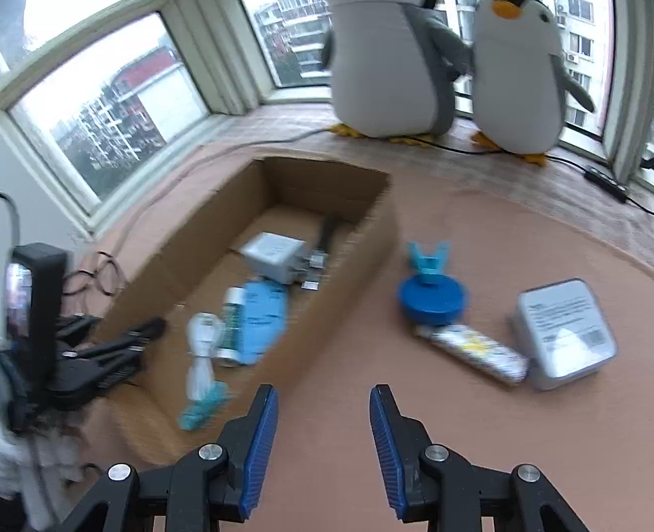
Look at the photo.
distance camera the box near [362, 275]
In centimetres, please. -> 22.8 centimetres
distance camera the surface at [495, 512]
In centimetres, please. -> 5.3 centimetres
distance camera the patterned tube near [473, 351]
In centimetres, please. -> 18.6 centimetres
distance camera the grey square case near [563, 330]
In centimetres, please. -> 16.3 centimetres
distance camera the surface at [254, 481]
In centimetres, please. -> 6.5 centimetres
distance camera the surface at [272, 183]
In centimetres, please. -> 33.5 centimetres
